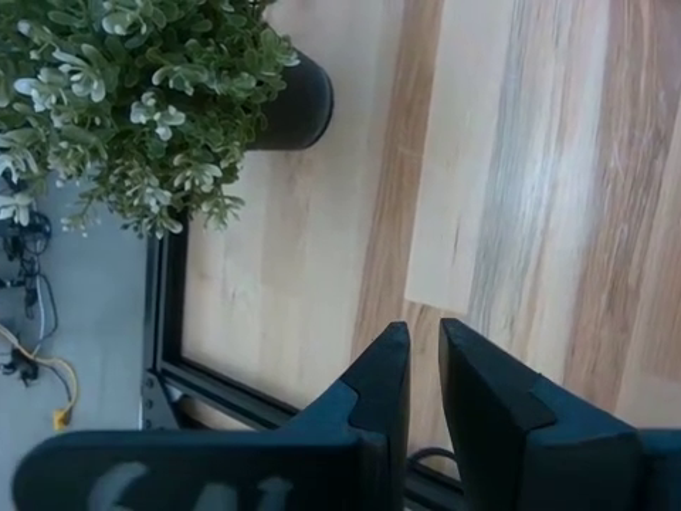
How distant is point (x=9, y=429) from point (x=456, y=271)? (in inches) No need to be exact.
Approx. 138 in.

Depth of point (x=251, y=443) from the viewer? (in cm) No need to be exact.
Approx. 4 cm.

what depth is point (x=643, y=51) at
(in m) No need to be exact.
Approx. 0.21 m.

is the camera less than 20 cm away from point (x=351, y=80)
No.

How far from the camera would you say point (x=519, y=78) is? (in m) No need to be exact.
Approx. 0.25 m.

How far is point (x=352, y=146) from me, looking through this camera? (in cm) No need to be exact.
Approx. 32 cm.

